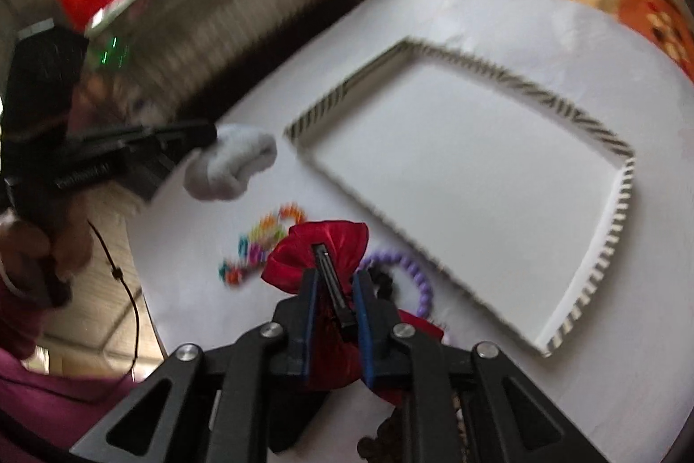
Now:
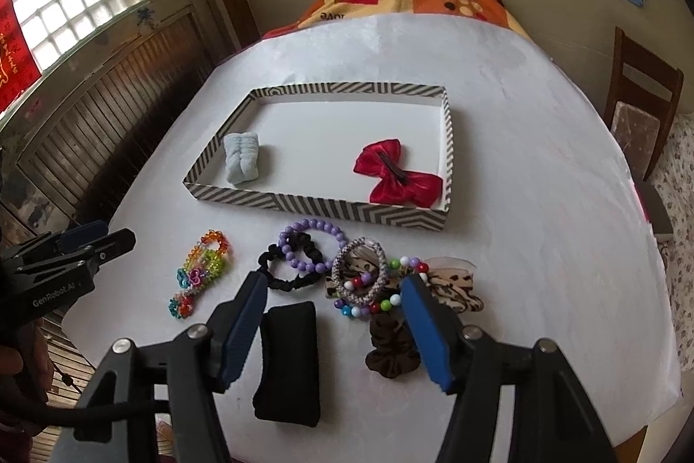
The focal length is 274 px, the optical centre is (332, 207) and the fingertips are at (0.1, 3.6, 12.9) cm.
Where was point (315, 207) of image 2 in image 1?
[415, 251]
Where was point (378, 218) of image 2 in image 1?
[475, 306]
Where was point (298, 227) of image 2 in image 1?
[385, 259]
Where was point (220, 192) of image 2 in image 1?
[319, 164]
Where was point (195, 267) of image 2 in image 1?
[259, 240]
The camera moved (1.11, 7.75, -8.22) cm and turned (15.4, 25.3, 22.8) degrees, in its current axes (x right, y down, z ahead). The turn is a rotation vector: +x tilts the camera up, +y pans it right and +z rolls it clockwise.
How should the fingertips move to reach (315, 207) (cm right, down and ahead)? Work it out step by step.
Same point in image 1: (415, 251)
Lens distortion: small
With the camera's turn undone = (415, 251) rotated by (-15.4, -25.3, -22.8) degrees = (321, 314)
Disparity in y = 314 - 207 = 107 px
Pixels from centre = 314 - 207 = 107 px
Depth = (focal length * move down - pixels from centre * move ahead) / disparity = (274 * 7.75 - 107 * (-8.22)) / 107 = (2123.5 - (-879.54)) / 107 = 3003.04 / 107 = 28.1 cm
Right of the camera = (x - centre x) * depth / focal length = (315 - 332) * 28.1 / 274 = -1.7 cm
Down from the camera = (y - centre y) * depth / focal length = (207 - 207) * 28.1 / 274 = 0.0 cm
From the fingertips = (right, down, depth) - fingertips = (-1.7, 0.0, 28.1) - (0.1, 3.6, 12.9) = (-1.8, -3.6, 15.2) cm
Between the fingers? no
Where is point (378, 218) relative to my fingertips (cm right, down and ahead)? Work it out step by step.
Same point in image 1: (475, 306)
Lens distortion: large, but it mostly cancels out here
With the camera's turn undone = (475, 306) rotated by (-15.4, -25.3, -22.8) degrees = (391, 335)
Disparity in y = 335 - 218 = 117 px
Pixels from centre = 335 - 207 = 128 px
Depth = (focal length * move down - pixels from centre * move ahead) / disparity = (274 * 7.75 - 128 * (-8.22)) / 117 = (2123.5 - (-1052.16)) / 117 = 3175.66 / 117 = 27.1 cm
Right of the camera ~ 4.7 cm
Down from the camera ~ 1.1 cm
From the fingertips = (right, down, depth) - fingertips = (4.7, 1.1, 27.1) - (0.1, 3.6, 12.9) = (4.6, -2.5, 14.2) cm
Between the fingers? no
